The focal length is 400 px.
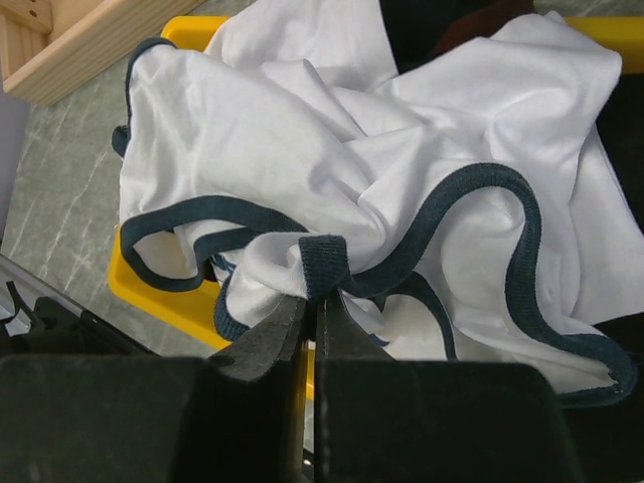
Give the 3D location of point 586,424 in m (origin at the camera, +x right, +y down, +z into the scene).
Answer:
(0.118, 0.085, 0.179)

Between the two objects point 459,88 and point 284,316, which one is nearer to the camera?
point 284,316

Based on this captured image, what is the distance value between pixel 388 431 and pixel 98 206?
52.2 centimetres

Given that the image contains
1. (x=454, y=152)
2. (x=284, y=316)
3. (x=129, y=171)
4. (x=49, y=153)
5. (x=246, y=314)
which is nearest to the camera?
(x=284, y=316)

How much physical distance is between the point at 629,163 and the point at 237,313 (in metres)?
0.18

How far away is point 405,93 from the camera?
197 millimetres

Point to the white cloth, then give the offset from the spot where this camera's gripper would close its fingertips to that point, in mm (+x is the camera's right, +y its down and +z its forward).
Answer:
(301, 130), offset (-8, -71, 41)

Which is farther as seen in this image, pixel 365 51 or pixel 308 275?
pixel 365 51

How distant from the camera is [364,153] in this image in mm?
182

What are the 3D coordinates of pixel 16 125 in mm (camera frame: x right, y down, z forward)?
(-466, -170, 583)

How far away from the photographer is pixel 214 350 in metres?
0.37

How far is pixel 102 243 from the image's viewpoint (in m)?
0.46

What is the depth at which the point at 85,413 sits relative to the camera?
31 millimetres

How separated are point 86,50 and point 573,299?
0.52m

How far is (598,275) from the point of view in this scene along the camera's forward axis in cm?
17.2

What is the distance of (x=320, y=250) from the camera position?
0.13 m

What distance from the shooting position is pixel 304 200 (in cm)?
19.0

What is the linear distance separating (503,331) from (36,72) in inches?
22.00
